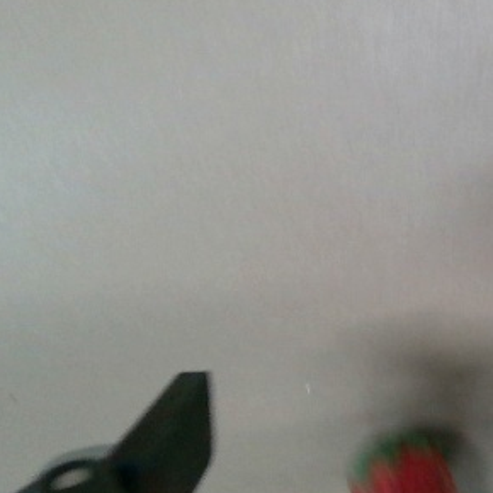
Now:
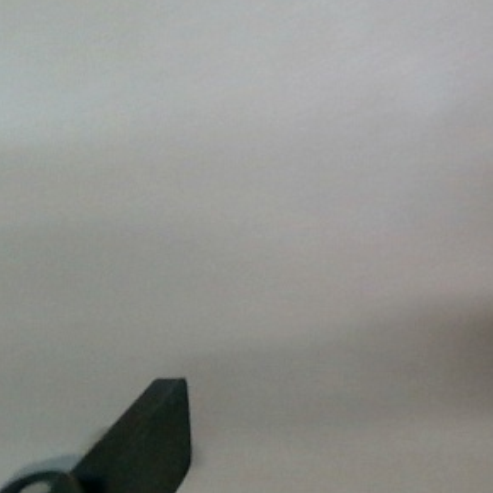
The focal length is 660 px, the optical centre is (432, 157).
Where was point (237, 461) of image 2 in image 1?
out of view
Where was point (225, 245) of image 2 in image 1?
out of view
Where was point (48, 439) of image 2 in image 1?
[212, 204]
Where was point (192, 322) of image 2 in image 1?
out of view
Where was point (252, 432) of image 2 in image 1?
out of view
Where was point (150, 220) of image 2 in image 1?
out of view
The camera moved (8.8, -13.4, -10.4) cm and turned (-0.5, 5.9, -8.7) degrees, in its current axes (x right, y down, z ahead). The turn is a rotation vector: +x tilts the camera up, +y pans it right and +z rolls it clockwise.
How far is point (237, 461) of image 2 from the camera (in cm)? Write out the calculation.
In image 1: out of view, so can't triangulate
Depth by eye: about 29.3 cm
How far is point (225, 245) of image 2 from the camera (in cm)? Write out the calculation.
In image 1: out of view, so can't triangulate
Depth by eye: about 28.4 cm
